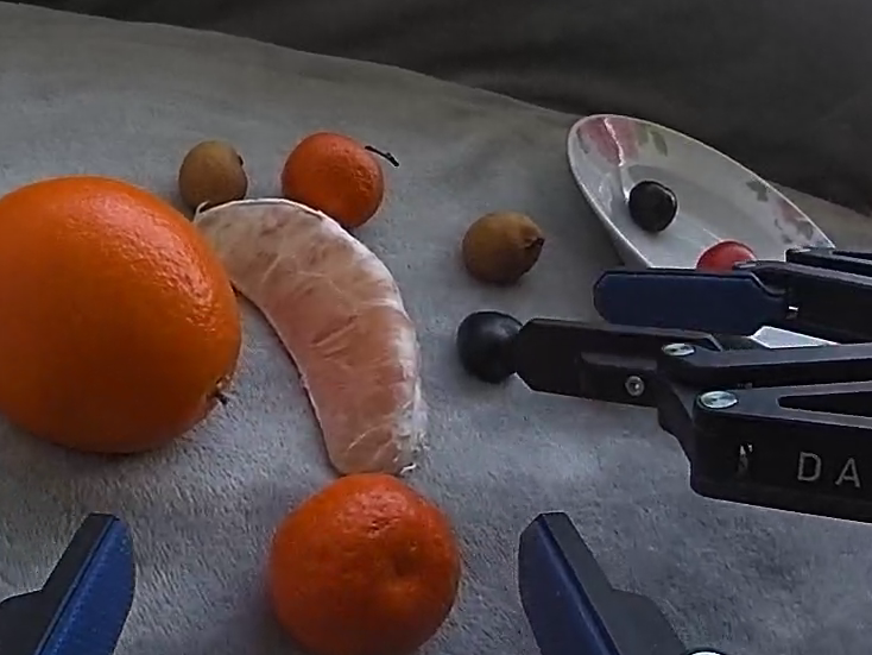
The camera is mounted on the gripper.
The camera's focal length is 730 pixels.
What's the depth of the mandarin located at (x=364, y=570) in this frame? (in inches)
5.4
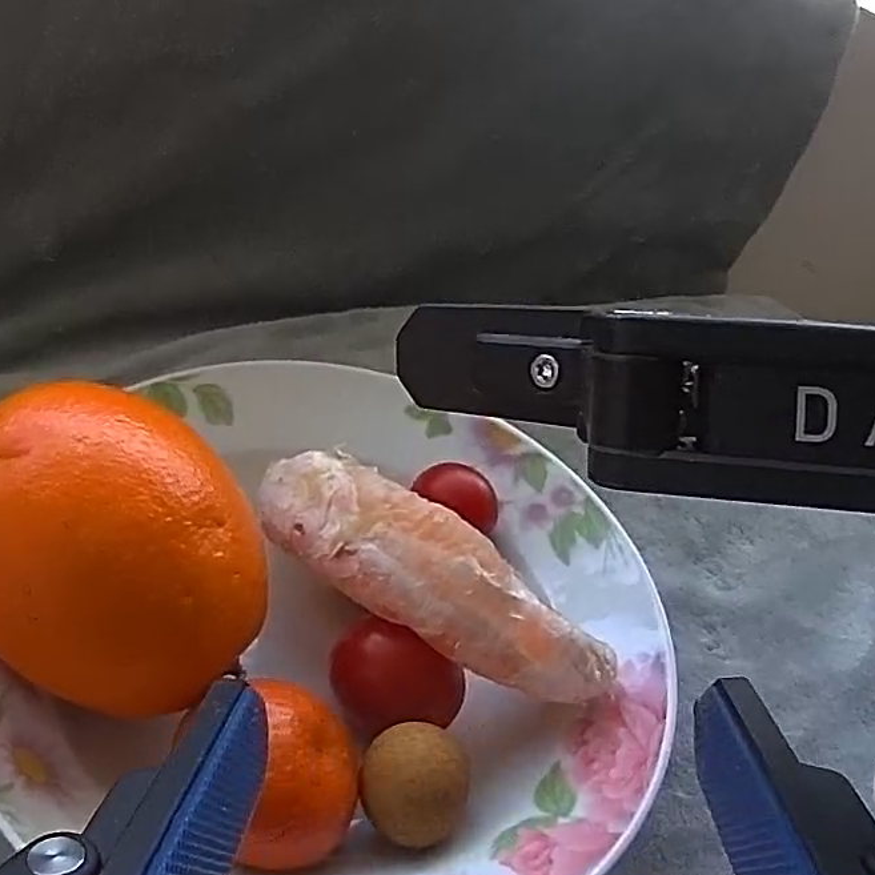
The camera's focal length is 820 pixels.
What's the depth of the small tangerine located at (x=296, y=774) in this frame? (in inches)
5.9
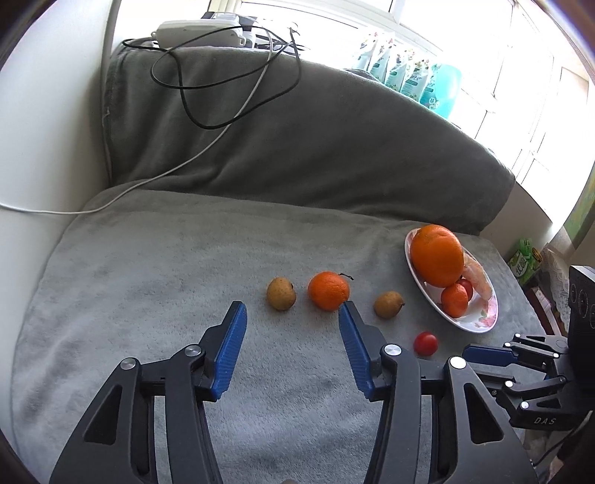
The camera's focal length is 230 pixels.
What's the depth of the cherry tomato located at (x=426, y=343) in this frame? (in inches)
7.0
